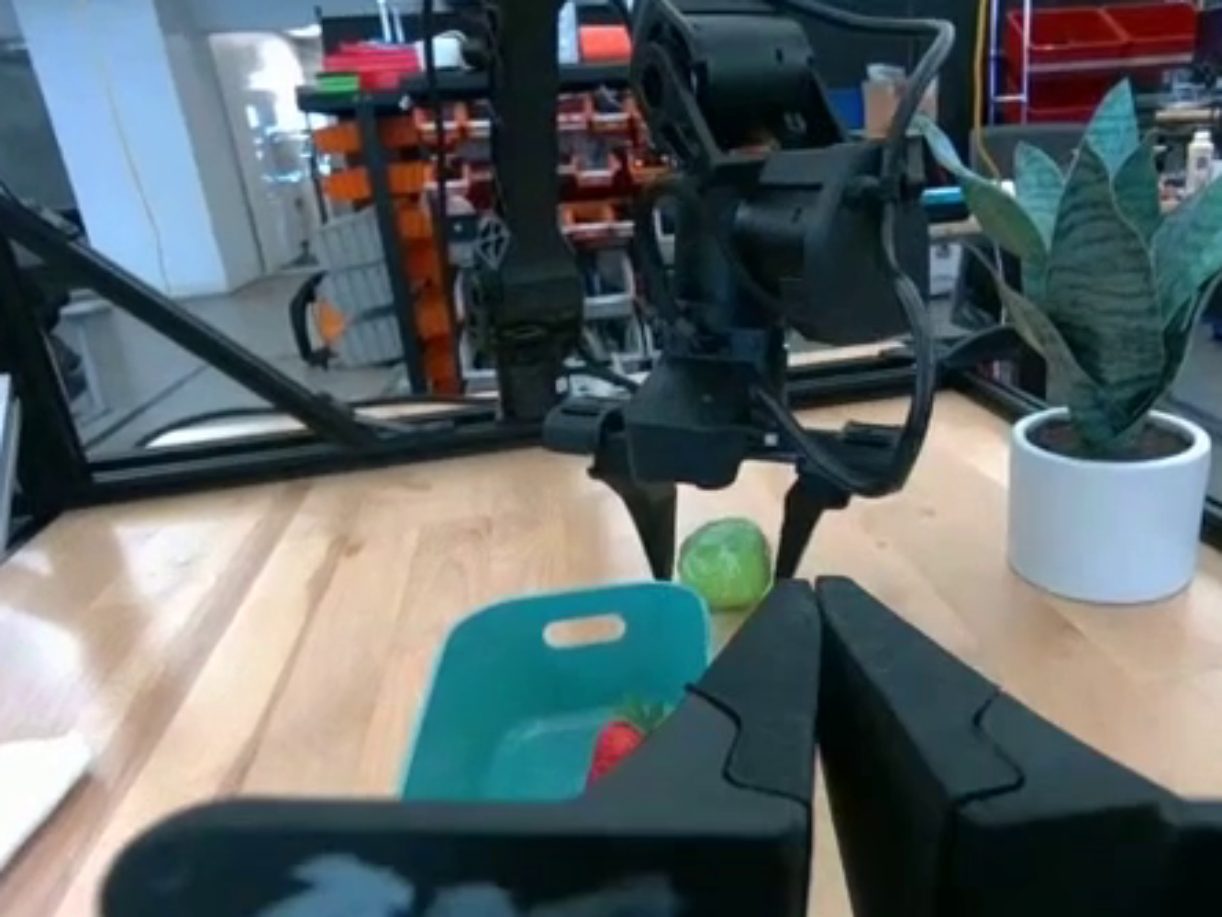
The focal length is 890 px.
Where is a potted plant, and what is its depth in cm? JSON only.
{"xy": [1110, 320], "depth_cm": 39.5}
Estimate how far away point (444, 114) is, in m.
2.168
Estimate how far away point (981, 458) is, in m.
0.623
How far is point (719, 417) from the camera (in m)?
0.377
